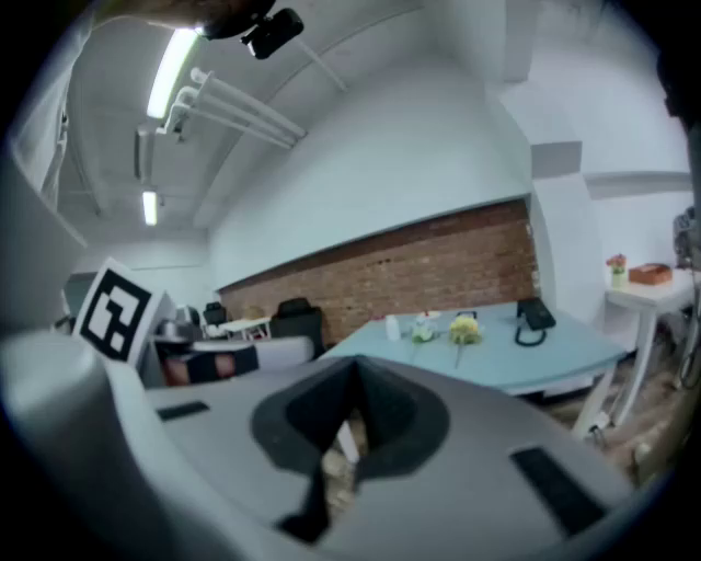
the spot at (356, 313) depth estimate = 147 cm
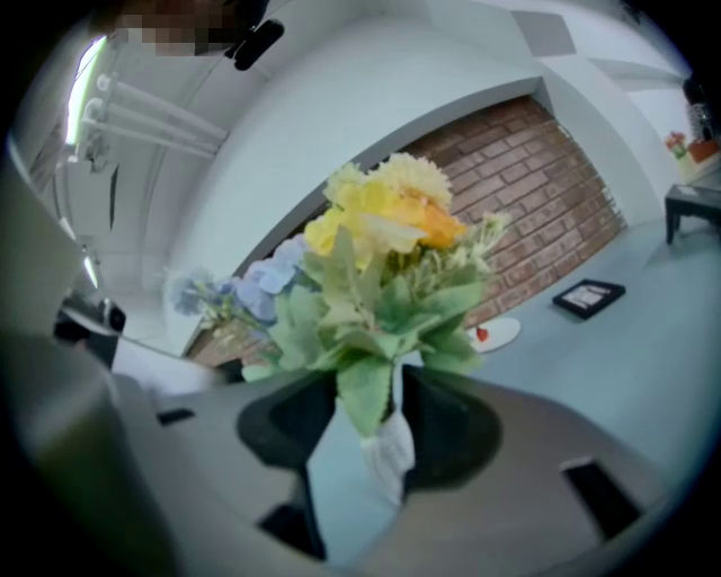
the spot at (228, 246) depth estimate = 80 cm
